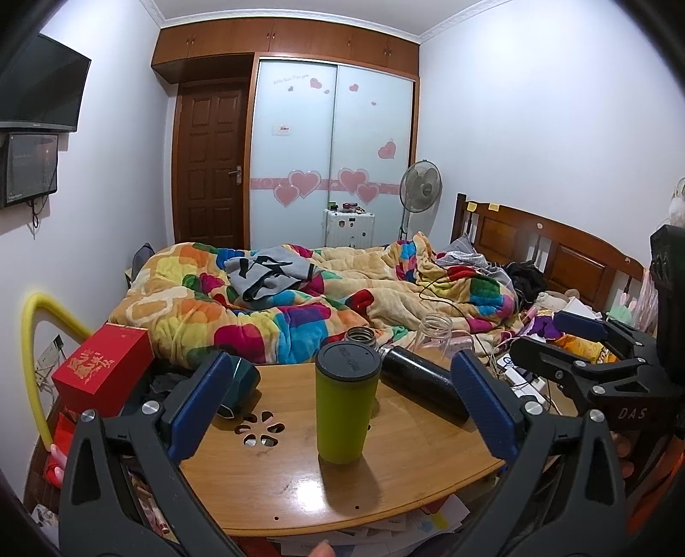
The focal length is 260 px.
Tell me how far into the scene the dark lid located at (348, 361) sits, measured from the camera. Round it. 10 in
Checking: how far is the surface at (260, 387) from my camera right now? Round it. 17 in
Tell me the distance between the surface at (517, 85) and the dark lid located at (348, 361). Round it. 73 in
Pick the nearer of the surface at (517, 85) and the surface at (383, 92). the surface at (517, 85)
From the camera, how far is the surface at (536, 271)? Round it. 40 in
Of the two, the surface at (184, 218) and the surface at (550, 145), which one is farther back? the surface at (184, 218)
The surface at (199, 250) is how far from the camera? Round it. 43 in
